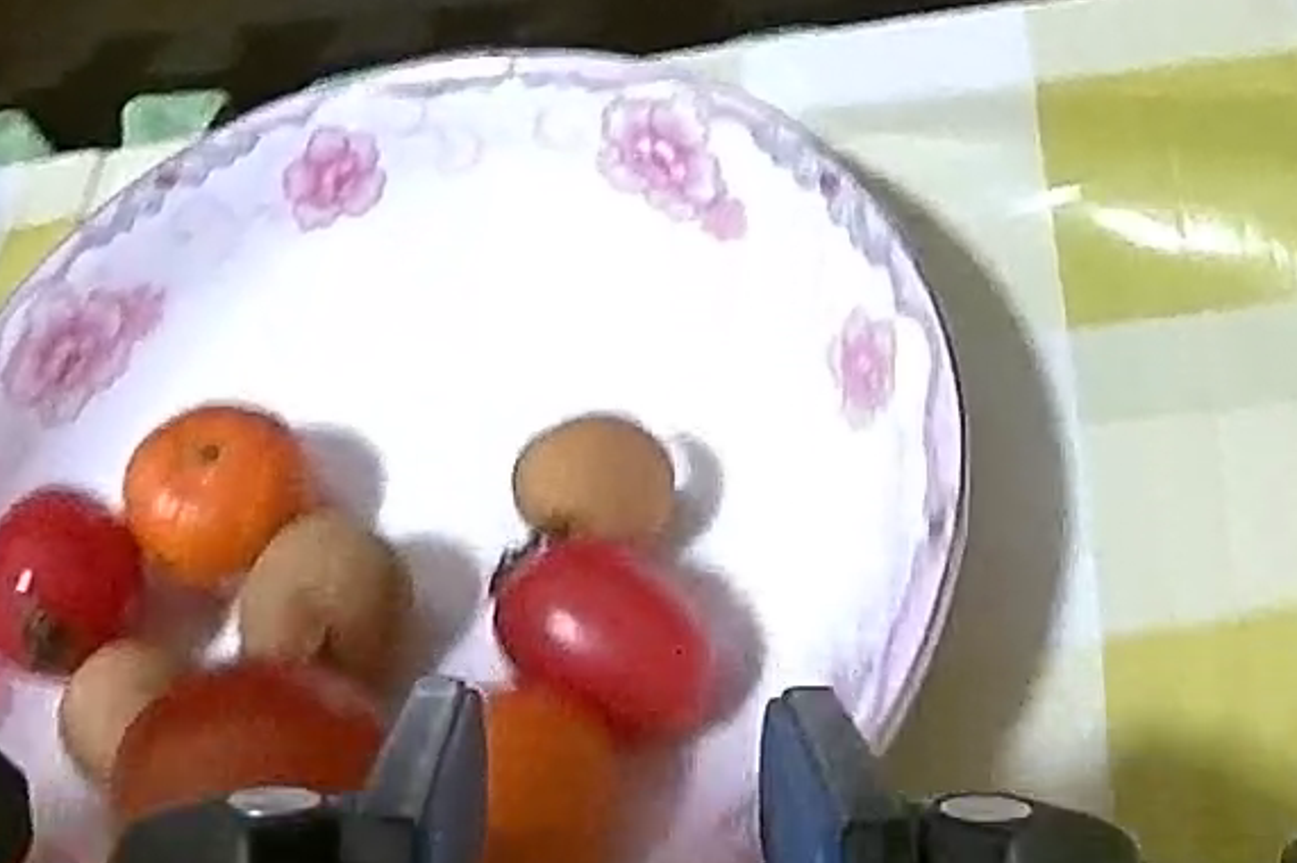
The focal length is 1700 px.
Edge to edge, the small orange seen at (212, 482) spans 0.031 m.
The estimated depth of the small red tomato seen at (60, 564) from the camera is 0.265 m.
